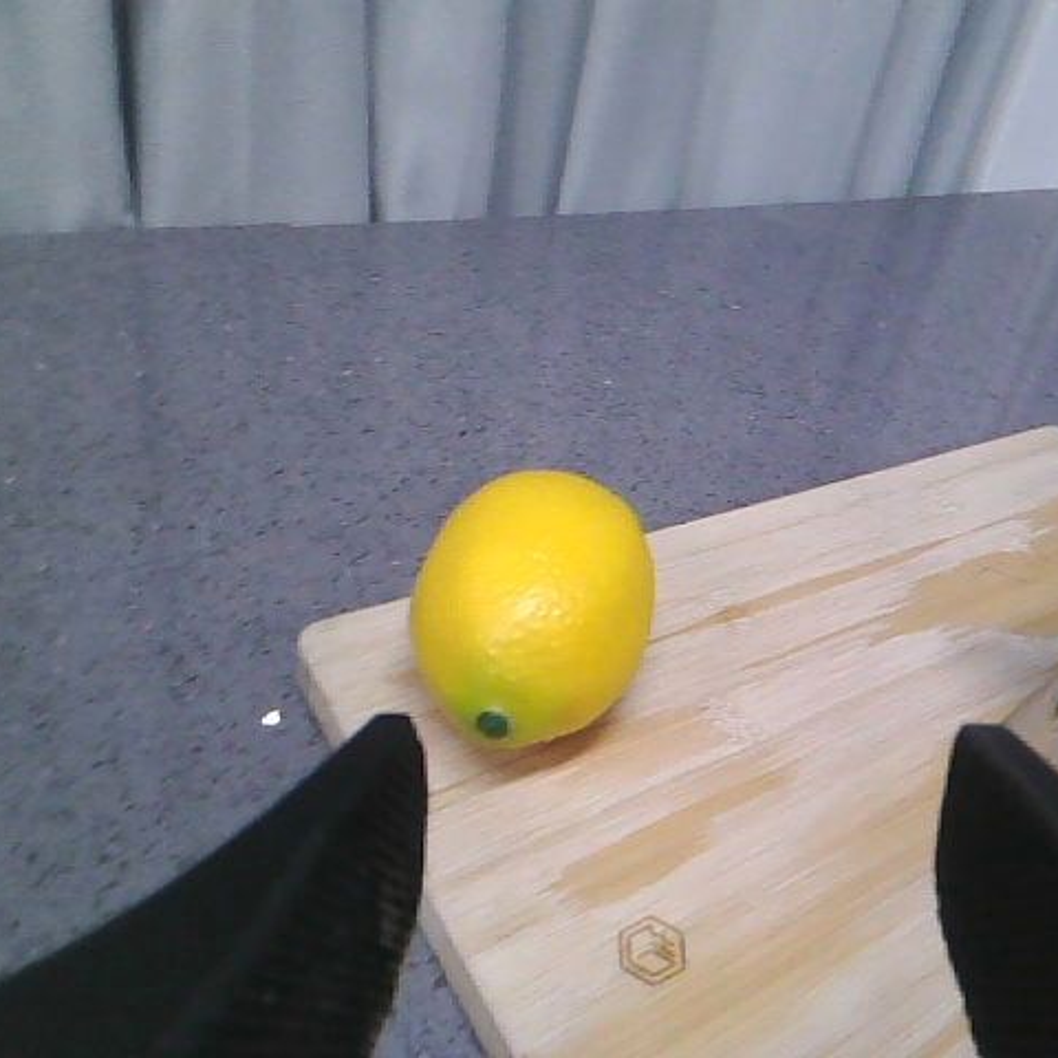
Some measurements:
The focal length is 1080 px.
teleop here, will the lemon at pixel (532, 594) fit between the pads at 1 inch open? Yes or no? No
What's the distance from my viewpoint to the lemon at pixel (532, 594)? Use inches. 11 inches
